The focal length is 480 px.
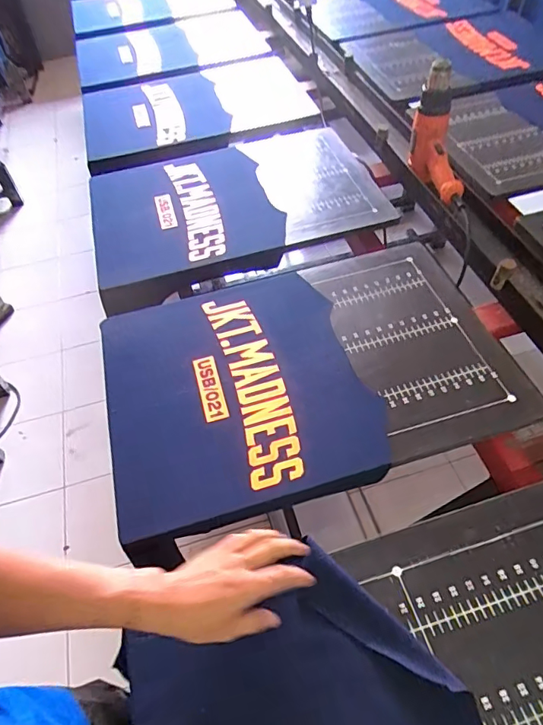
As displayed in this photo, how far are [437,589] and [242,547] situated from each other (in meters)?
0.225

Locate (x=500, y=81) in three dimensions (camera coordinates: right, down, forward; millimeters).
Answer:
(633, -776, 1317)

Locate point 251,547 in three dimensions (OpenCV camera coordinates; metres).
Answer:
(-0.022, 0.198, 0.512)

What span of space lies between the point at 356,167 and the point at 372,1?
3.797 ft

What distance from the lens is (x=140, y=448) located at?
2.233 ft

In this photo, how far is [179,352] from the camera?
799 mm

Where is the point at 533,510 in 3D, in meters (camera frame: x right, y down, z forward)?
(0.322, 0.182, 0.585)

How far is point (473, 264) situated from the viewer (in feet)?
2.885

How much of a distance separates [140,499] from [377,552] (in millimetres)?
311

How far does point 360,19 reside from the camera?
1743mm

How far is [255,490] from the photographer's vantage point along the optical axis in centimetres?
62.3

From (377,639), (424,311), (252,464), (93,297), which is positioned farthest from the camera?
(93,297)

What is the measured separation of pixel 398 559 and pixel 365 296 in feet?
1.450

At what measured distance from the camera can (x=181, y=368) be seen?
77.4 cm

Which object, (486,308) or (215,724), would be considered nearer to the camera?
(215,724)

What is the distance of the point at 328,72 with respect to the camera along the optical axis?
4.544 ft

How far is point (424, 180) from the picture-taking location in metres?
1.011

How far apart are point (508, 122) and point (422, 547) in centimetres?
109.4

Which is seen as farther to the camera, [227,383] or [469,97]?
[469,97]

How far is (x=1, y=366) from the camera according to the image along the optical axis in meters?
2.086

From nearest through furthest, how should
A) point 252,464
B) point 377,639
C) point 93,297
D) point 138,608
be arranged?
point 138,608
point 377,639
point 252,464
point 93,297

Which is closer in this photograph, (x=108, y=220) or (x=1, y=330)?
(x=108, y=220)

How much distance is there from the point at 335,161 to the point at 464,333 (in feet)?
1.898
